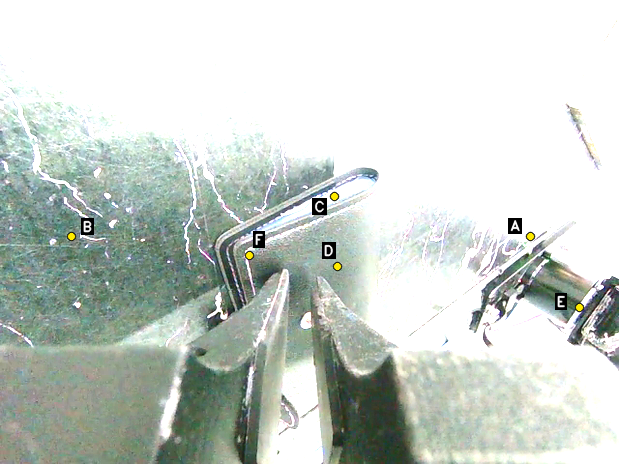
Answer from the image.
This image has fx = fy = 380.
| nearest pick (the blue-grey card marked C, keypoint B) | keypoint B |
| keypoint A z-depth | 39.1 cm |
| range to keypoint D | 16.4 cm |
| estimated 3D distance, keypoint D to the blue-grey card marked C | 3.1 cm |
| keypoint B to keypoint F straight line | 5.5 cm |
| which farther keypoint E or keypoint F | keypoint E |
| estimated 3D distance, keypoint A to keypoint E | 8.6 cm |
